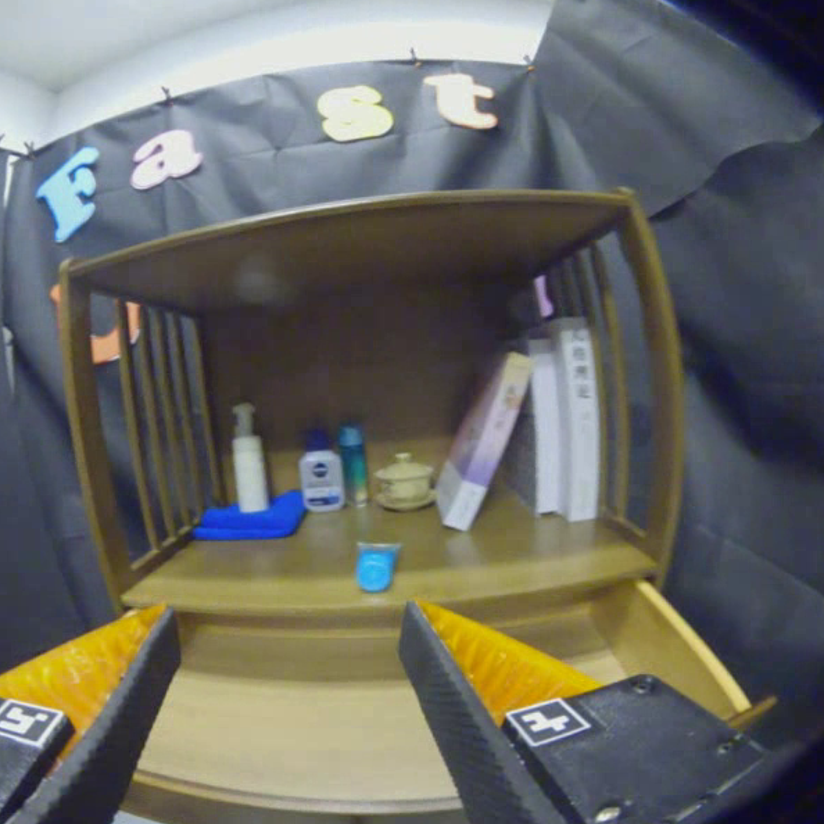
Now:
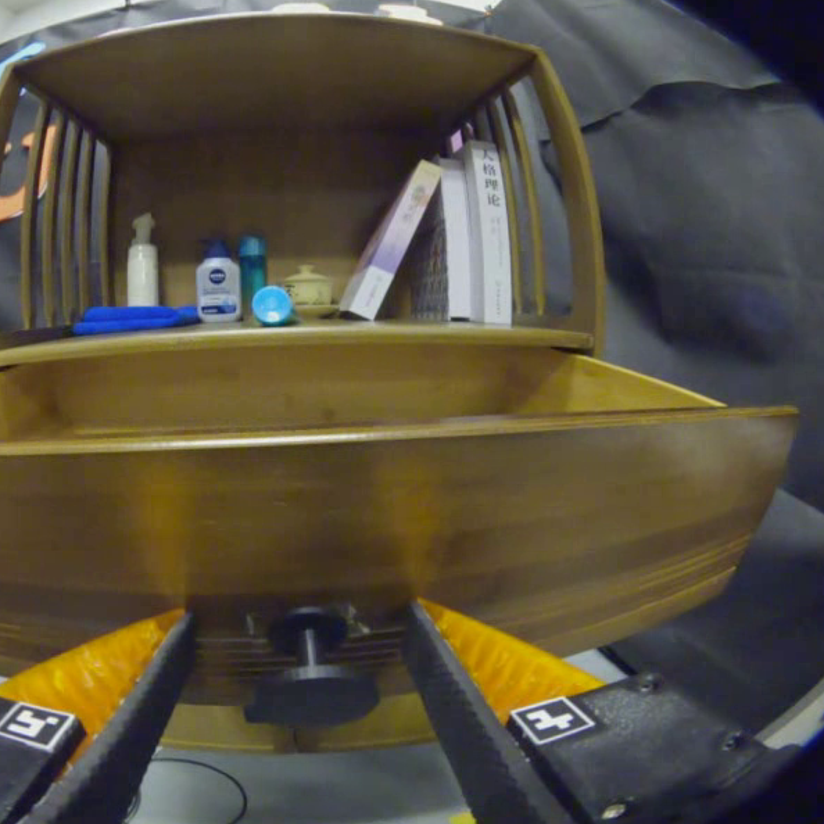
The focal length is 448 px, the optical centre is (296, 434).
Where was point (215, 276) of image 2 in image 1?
[318, 470]
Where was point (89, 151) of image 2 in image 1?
[176, 335]
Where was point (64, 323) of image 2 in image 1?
[182, 518]
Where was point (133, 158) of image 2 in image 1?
[221, 328]
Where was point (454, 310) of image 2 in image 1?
[543, 506]
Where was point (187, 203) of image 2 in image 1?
[282, 375]
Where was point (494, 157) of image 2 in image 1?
[584, 336]
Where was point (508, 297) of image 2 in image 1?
[594, 496]
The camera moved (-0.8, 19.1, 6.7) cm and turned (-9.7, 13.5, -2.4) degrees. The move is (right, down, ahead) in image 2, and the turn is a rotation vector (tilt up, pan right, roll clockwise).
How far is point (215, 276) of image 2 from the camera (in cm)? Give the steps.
Same point in image 1: (318, 470)
Lens distortion: too large to triangulate
Depth ≈ 57.2 cm
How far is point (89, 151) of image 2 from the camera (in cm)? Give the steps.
Same point in image 1: (176, 335)
Lens distortion: too large to triangulate
Depth ≈ 45.7 cm
